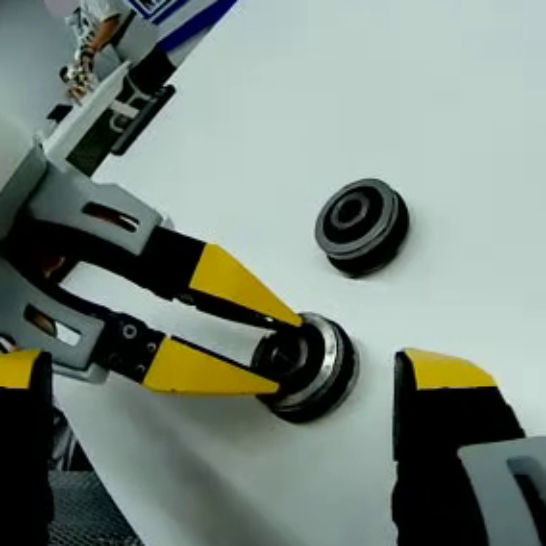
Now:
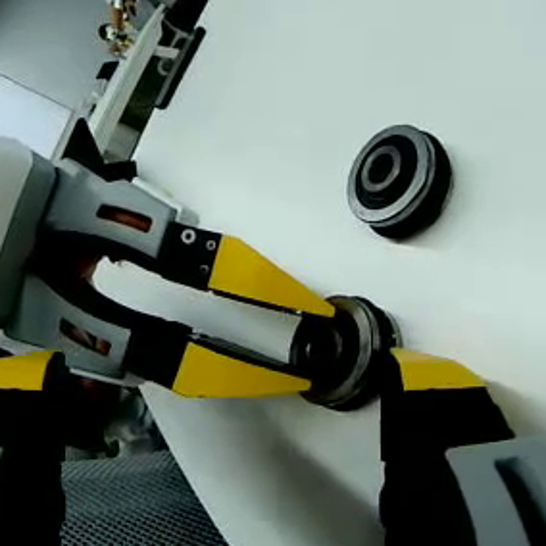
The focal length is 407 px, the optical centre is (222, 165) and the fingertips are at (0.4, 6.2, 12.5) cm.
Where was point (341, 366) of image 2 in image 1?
[303, 374]
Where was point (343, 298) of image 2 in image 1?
[309, 314]
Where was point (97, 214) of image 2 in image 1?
[81, 209]
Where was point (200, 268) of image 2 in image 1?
[182, 269]
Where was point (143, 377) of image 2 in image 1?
[112, 370]
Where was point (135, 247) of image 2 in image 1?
[118, 244]
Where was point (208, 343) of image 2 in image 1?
[182, 340]
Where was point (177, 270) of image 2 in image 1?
[158, 269]
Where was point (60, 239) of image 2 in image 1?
[37, 229]
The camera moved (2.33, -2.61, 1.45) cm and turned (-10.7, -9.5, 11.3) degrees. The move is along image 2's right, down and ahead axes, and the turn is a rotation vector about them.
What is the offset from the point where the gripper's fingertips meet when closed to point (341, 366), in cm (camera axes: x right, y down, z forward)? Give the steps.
In image 1: (303, 374)
Lens distortion: significant, but it mostly cancels in the depth
Without the rotation = (303, 374) rotated by (10.7, 9.5, -11.3) degrees = (400, 269)
Parallax in y = 269 - 366 = -97 px
Pixels from centre = 269 - 165 = 104 px
Depth = (focal length * move down - pixels from centre * move ahead) / parallax = (407 * (-2.61) - 104 * 1.45) / (-97) = (-1062.27 - 150.8) / (-97) = -1213.07 / (-97) = 12.5 cm
Right of the camera ~ 4.1 cm
Down from the camera ~ 7.0 cm
From the fingertips = (right, down, depth) - fingertips = (4.1, 7.0, 12.5) - (0.4, 6.2, 12.5) = (3.7, 0.8, 0.0) cm
Between the fingers? maybe
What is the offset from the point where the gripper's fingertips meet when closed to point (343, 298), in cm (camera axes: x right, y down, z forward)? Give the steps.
In image 1: (309, 314)
Lens distortion: significant, but it mostly cancels in the depth
Without the rotation = (309, 314) rotated by (10.7, 9.5, -11.3) degrees = (398, 212)
Parallax in y = 212 - 298 = -86 px
Pixels from centre = 212 - 165 = 47 px
Depth = (focal length * move down - pixels from centre * move ahead) / parallax = (407 * (-2.61) - 47 * 1.45) / (-86) = (-1062.27 - 68.15) / (-86) = -1130.42 / (-86) = 13.1 cm
Right of the camera ~ 4.2 cm
Down from the camera ~ 4.6 cm
From the fingertips = (right, down, depth) - fingertips = (4.2, 4.6, 13.1) - (0.4, 6.2, 12.5) = (3.8, -1.6, 0.6) cm
Between the fingers? maybe
